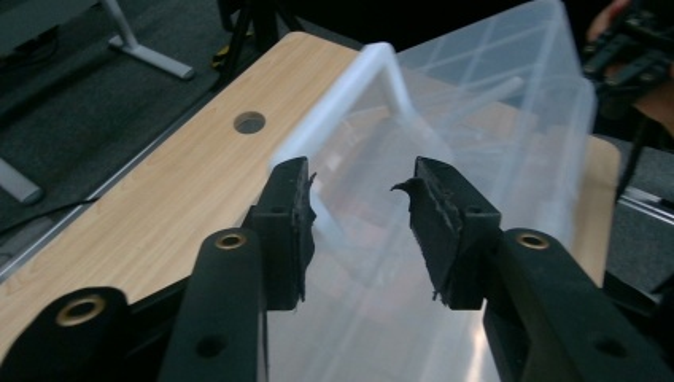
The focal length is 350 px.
how much deeper in the frame is the surface at (638, 188) than the surface at (120, 277)
Roughly is fine.
Approximately 84 centimeters.
Camera distance of the surface at (625, 255)? Roughly is fine.
Approximately 113 centimeters.
Can you see whether the surface at (53, 206) or the surface at (251, 201) is farther from the camera?
The surface at (53, 206).
Straight-line distance, the surface at (53, 206) to the surface at (638, 188)? Roughly is fine.
Approximately 208 centimeters.
Could you estimate how far the surface at (18, 239) is from the camera? Roughly is fine.
Approximately 113 centimeters.
Give the depth of the surface at (85, 231) relative to the camera. Roughly is fine.
Approximately 43 centimeters.
